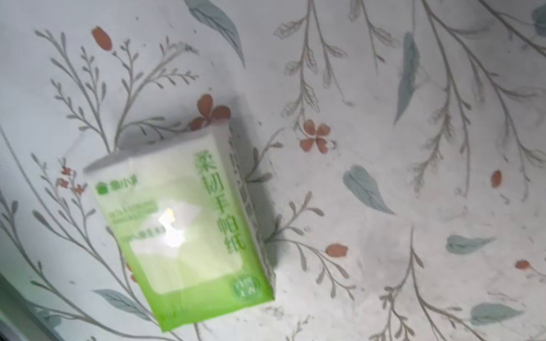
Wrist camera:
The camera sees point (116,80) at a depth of 15.9 cm.
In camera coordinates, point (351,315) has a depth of 17.5 cm.
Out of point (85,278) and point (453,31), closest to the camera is point (453,31).
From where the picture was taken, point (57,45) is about 15.7 cm away.
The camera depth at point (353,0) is 14.7 cm.
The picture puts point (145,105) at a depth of 16.0 cm.
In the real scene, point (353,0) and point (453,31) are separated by 4.5 cm, point to point.
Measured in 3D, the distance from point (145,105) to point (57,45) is 3.9 cm.
